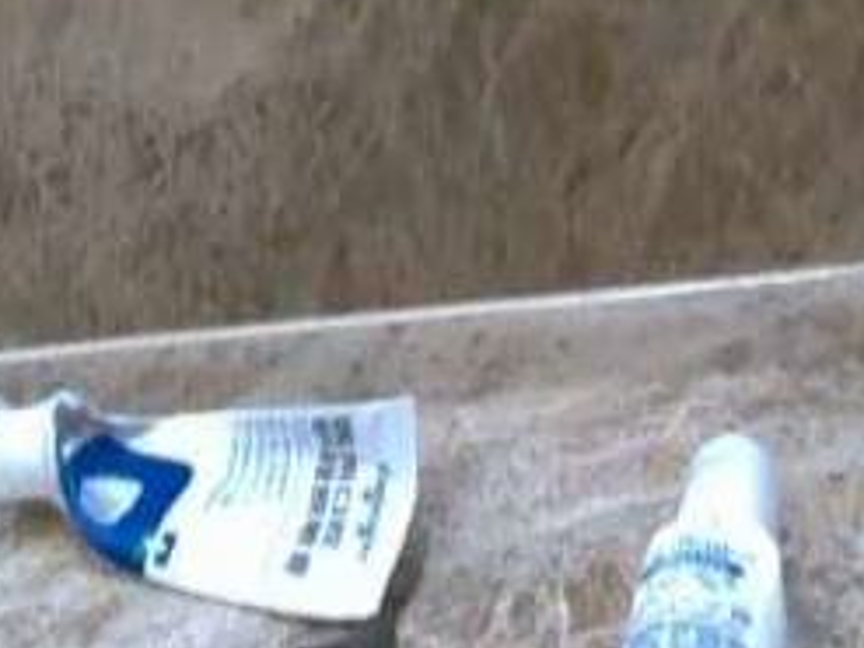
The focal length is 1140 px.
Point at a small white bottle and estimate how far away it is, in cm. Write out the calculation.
Location: (694, 642)
Edge pixels: (632, 607), (789, 615)
Apparent span = sqrt((789 - 632)**2 + (615 - 607)**2) = 157 px
Actual span ~ 3.6 cm
Distance = focal length * actual span / apparent span = 1140 * 3.6 / 157 = 26.1 cm
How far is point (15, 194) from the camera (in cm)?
41.9
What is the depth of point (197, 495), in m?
0.347
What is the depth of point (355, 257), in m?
0.425
